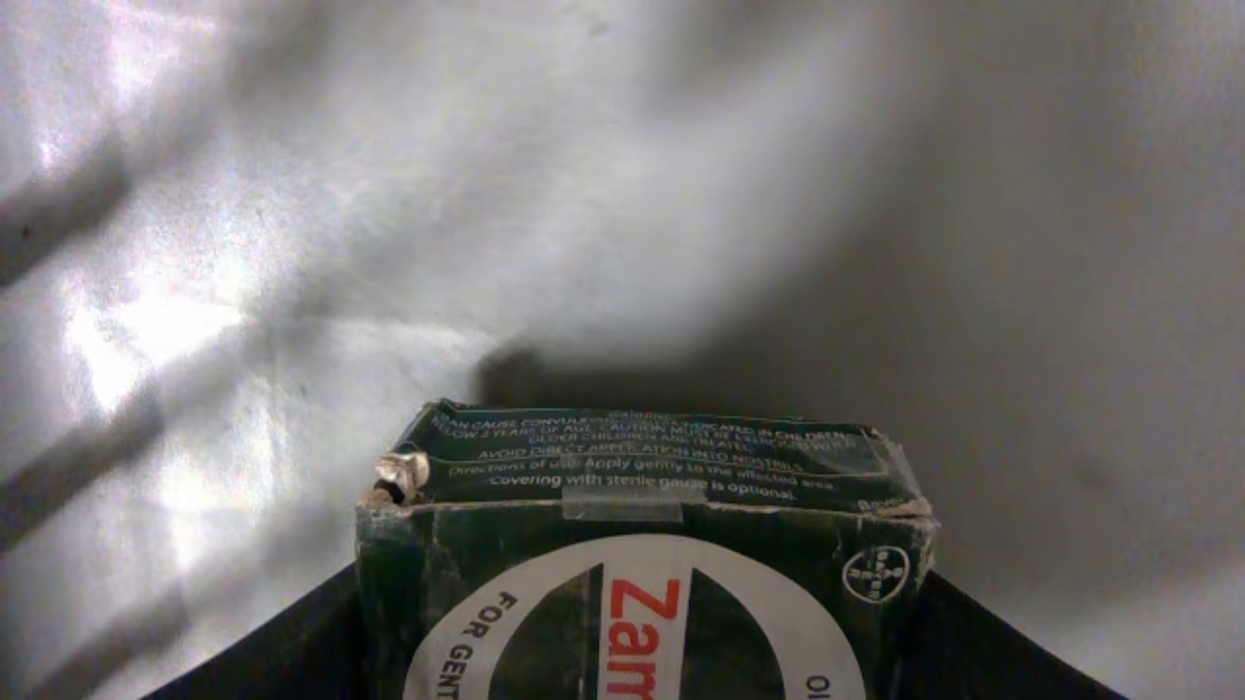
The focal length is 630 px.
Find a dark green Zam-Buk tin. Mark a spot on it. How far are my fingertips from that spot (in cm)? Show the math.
Where the fingertips would meet: at (621, 574), depth ≈ 9.5 cm
Dark green Zam-Buk tin: at (615, 553), depth ≈ 6.6 cm
Forward = object depth - fingertip depth = 6.6 - 9.5 = -2.9 cm
Right of the fingertips ≈ 0.0 cm
Down from the fingertips ≈ -1.3 cm
Total distance = √(forward² + right² + down²) = √((-2.9)² + 0.0² + (-1.3)²) = 3.2 cm
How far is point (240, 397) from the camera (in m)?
0.096
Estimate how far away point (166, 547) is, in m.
0.102
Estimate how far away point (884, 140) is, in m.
0.095
